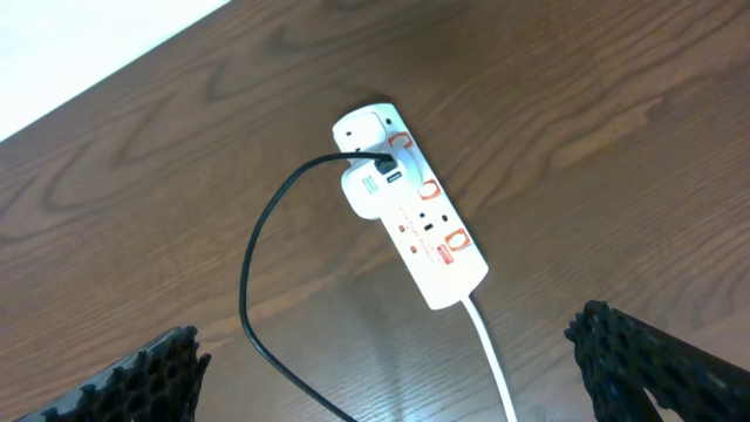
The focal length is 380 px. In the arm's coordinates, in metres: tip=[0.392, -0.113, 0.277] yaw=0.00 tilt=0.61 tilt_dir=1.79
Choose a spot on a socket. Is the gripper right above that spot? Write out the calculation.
Socket: at (428, 229)
Spot straight below the gripper: (416, 291)
Offset right in the image ≈ 0.013 m
Offset up in the image ≈ 0.059 m
Image right, in the arm's axes = (cos(yaw), sin(yaw)) = (cos(0.00), sin(0.00)) = (1.000, 0.000)
Image up, in the arm's axes = (-sin(yaw), cos(yaw)) = (0.000, 1.000)
Move = offset right × image right + offset up × image up = 0.013 × (1.000, 0.000) + 0.059 × (0.000, 1.000) = (0.013, 0.059) m
Goal = tip + move = (0.392, -0.113) + (0.013, 0.059) = (0.405, -0.054) m
Length of the move = √(0.013² + 0.059²) = 0.060 m
Lined up (within 0.02 m)? 0.060 ≥ 0.02, so no
